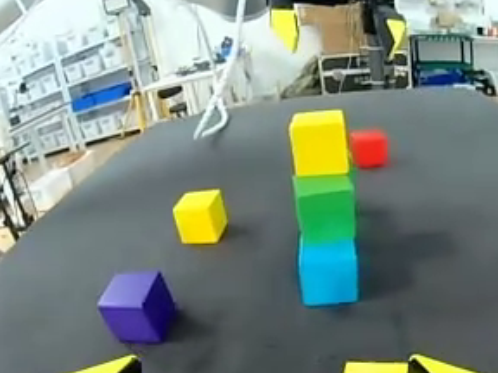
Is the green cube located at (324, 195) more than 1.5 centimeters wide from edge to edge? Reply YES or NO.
YES.
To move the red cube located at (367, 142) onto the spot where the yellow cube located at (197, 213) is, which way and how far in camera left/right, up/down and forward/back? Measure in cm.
Left by 14.3 centimeters / down by 7.4 centimeters / back by 8.1 centimeters.
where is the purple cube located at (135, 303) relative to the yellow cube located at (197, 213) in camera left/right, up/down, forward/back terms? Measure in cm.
Left by 1.3 centimeters / down by 5.1 centimeters / back by 8.7 centimeters.
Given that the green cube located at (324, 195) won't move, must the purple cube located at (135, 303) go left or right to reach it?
Right.
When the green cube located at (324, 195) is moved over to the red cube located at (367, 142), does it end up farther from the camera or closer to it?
Farther.
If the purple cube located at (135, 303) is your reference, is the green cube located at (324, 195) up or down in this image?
Up.
